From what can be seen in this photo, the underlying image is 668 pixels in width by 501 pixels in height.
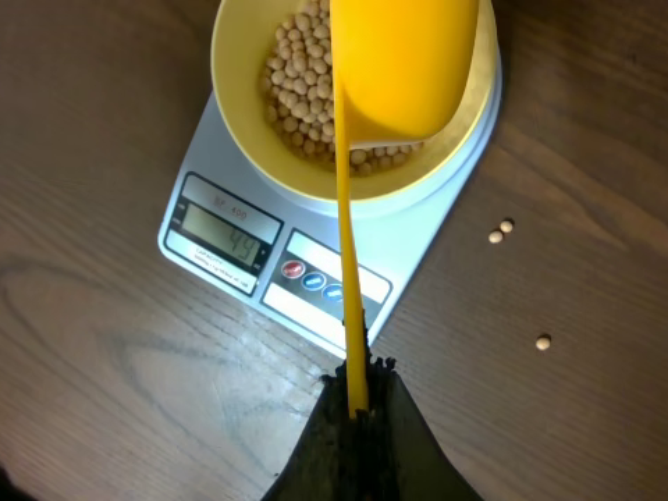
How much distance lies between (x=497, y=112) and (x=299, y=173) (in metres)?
0.124

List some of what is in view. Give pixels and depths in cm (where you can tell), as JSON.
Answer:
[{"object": "pale-yellow bowl", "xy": [237, 113], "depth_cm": 20.5}, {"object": "yellow scoop", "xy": [405, 70]}]

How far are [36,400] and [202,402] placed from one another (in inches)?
5.52

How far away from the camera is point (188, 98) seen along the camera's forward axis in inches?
11.41

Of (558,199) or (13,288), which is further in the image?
(13,288)

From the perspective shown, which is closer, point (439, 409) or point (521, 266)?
point (521, 266)

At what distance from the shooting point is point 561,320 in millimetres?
263

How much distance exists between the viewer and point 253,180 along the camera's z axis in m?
0.265

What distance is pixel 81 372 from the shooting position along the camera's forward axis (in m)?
0.343

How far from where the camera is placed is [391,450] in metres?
0.063

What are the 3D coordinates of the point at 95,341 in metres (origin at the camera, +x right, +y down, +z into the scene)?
(-0.174, 0.067, 0.336)

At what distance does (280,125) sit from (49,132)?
19.4 cm

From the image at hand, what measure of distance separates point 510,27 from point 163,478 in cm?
38.4

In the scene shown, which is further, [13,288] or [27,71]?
[13,288]

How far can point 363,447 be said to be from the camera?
0.066 meters

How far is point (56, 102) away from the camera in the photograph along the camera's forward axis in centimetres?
31.0

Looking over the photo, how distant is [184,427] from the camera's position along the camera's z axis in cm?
33.2

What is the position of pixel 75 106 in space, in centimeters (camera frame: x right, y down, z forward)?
(-17.4, -9.7, 30.8)
